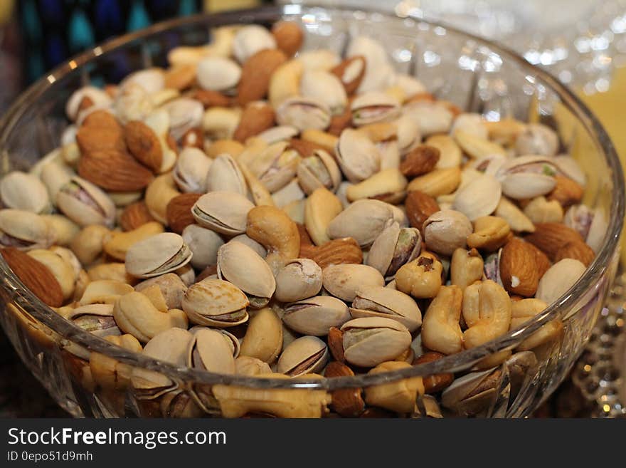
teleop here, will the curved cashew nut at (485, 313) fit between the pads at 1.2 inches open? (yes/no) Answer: Yes
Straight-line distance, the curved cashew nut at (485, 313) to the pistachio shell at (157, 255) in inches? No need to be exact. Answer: 4 inches
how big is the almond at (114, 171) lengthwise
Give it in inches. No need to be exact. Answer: 1 inch
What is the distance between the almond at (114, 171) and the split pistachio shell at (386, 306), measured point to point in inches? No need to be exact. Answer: 4 inches
